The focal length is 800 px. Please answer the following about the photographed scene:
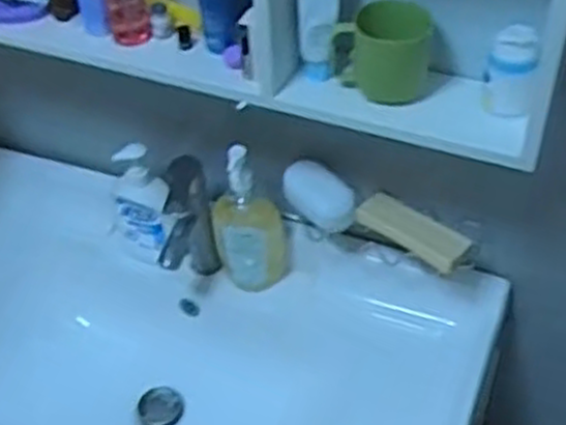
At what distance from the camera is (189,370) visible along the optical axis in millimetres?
1182

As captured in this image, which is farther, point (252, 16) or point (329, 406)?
point (329, 406)

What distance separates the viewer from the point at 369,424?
1.023m

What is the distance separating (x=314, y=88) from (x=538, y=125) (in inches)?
9.82

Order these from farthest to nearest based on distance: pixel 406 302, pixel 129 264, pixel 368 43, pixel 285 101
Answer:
pixel 129 264, pixel 406 302, pixel 285 101, pixel 368 43

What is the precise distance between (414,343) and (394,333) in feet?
0.121

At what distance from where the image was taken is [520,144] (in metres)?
0.746

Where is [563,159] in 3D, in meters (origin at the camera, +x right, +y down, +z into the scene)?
(0.379, -0.072, 1.090)

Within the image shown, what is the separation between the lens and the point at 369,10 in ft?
2.581

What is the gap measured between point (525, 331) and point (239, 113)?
2.015 ft

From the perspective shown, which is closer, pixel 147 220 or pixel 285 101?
pixel 285 101

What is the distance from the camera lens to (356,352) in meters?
1.091

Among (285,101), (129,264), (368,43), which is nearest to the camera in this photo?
(368,43)

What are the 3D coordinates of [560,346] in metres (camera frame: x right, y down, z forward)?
(0.452, 0.218, 1.313)

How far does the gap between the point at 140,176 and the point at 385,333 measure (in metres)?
0.408

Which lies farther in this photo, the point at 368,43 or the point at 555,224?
the point at 555,224

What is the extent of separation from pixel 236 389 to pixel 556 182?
540mm

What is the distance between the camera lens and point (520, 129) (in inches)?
29.32

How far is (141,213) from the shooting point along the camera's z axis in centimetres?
118.2

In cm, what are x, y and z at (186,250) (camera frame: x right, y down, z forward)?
(-13.9, 5.4, 115.5)

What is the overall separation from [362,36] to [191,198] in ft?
1.268

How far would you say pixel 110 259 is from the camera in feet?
3.958

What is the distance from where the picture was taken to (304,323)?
115.0 centimetres
